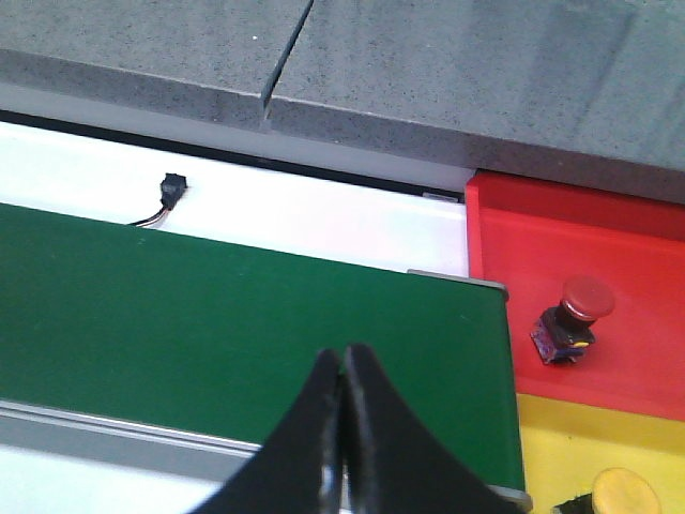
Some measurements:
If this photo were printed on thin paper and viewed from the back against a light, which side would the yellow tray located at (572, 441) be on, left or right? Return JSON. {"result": "left"}
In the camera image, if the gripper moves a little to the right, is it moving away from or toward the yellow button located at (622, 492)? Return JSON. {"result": "toward"}
